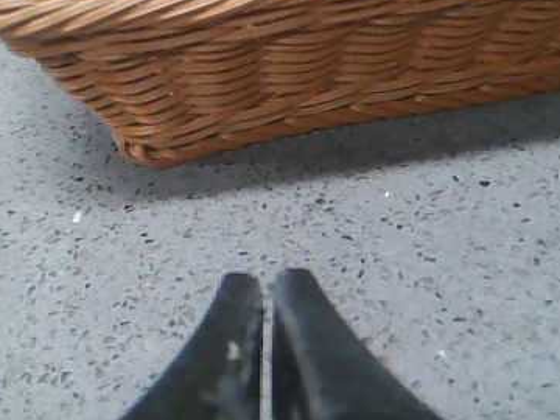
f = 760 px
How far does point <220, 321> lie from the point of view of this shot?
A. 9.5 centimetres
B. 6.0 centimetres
A
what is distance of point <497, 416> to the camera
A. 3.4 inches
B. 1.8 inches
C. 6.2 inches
C
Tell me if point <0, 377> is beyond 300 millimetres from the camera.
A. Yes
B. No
B
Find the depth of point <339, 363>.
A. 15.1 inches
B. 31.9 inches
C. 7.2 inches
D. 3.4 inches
D
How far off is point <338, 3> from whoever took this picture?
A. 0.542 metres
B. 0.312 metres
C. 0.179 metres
C
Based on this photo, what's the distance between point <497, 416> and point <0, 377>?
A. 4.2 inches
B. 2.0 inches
A
